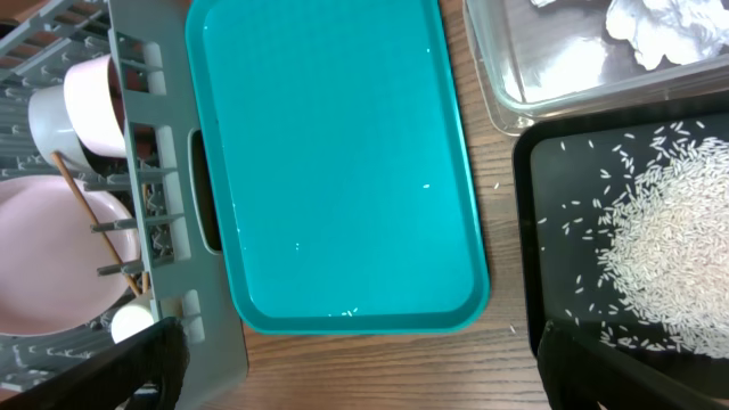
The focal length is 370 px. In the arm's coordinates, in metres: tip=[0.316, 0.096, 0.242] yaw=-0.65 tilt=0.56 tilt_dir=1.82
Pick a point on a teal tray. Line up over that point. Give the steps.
Teal tray: at (322, 79)
Where the gripper would land: (488, 222)
Offset right in the picture: about -0.166 m
Offset up in the picture: about 0.135 m
Picture right, in the arm's axes = (cos(yaw), sin(yaw)) = (cos(-0.65), sin(-0.65)) = (0.796, -0.605)
Picture up, in the arm's axes = (-sin(yaw), cos(yaw)) = (0.605, 0.796)
Move = offset right * picture right + offset up * picture up = -0.166 * (0.796, -0.605) + 0.135 * (0.605, 0.796) = (-0.050, 0.208) m
New position = tip + move = (0.316, 0.096) + (-0.050, 0.208) = (0.266, 0.304) m
Length of the move = sqrt((-0.050)^2 + 0.208^2) = 0.214 m
Lined up before moving (within 0.02 m)? 0.214 >= 0.02, so no
